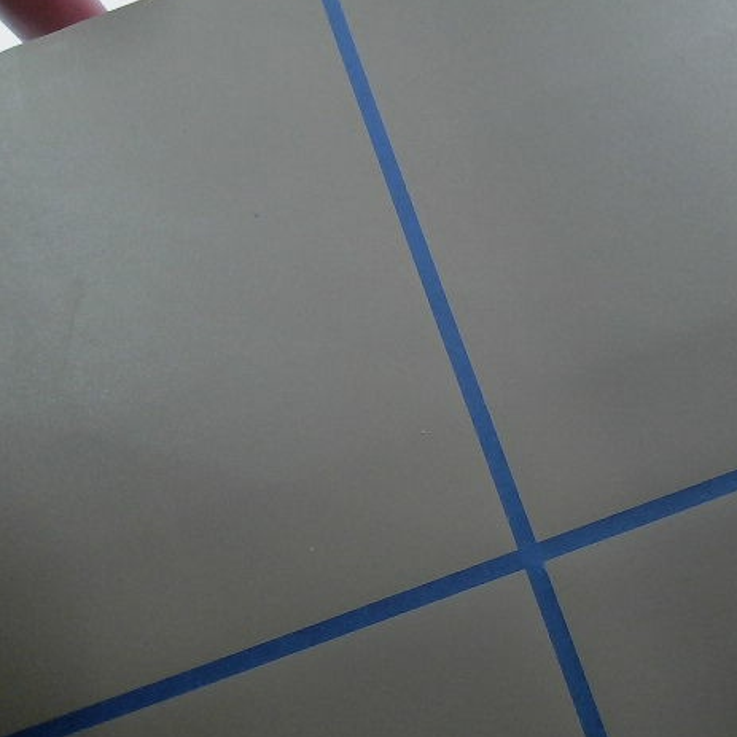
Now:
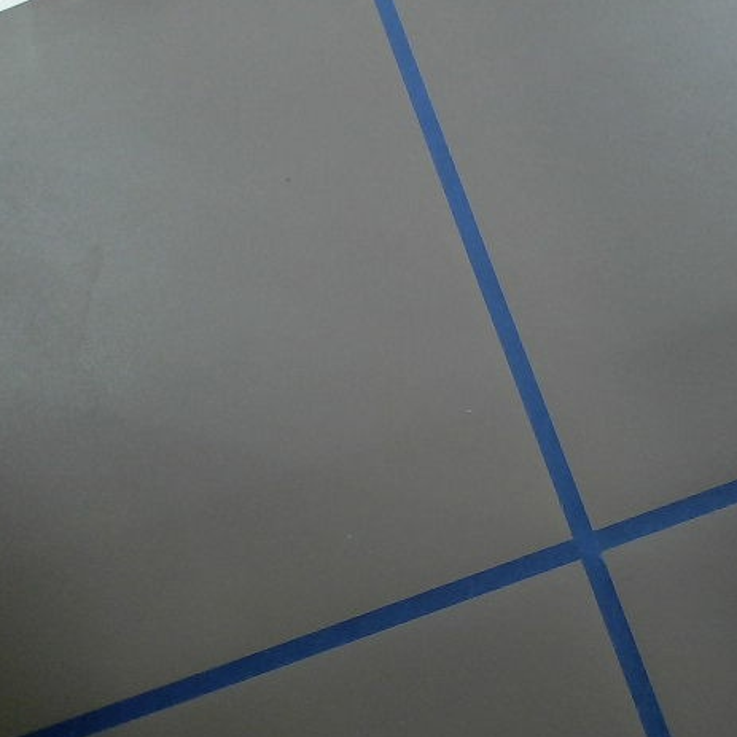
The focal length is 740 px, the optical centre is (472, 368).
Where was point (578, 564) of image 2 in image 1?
[522, 573]
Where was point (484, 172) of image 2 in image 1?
[439, 207]
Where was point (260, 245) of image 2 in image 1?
[230, 277]
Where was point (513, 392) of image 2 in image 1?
[464, 413]
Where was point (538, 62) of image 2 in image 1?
[490, 103]
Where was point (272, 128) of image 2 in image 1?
[243, 166]
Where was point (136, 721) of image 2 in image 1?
[115, 721]
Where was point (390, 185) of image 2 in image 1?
[352, 220]
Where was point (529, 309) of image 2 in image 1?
[479, 336]
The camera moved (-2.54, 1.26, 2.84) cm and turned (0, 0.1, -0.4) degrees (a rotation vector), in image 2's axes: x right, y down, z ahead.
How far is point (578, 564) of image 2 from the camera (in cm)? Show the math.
Match in image 1: (522, 573)
Lens distortion: small
With the camera's turn undone = (522, 573) rotated by (0, -0.1, 0.4) degrees = (519, 573)
Parallax in x = 519 - 578 = -59 px
Pixels from centre = 519 - 472 = 47 px
Depth = (focal length · move right - pixels from centre · move ahead) / parallax = (740 · (-2.54) - 47 · 2.84) / (-59) = (-1879.6 - 133.48) / (-59) = -2013.08 / (-59) = 34.1 cm
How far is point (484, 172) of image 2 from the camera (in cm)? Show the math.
Match in image 1: (439, 207)
Lens distortion: small
With the camera's turn undone = (439, 207) rotated by (0, -0.1, 0.4) degrees = (439, 207)
Parallax in x = 439 - 484 = -45 px
Pixels from centre = 439 - 472 = -33 px
Depth = (focal length · move right - pixels from centre · move ahead) / parallax = (740 · (-2.54) - (-33) · 2.84) / (-45) = (-1879.6 - (-93.72)) / (-45) = -1785.88 / (-45) = 39.7 cm
